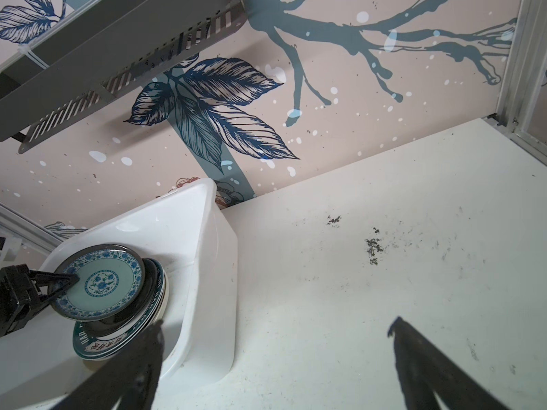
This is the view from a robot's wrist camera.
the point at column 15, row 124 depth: 12.4 inches
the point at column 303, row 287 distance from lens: 15.3 inches
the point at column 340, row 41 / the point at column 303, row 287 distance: 15.9 inches
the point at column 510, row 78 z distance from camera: 16.1 inches
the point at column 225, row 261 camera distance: 15.7 inches
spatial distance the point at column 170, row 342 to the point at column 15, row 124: 15.2 inches
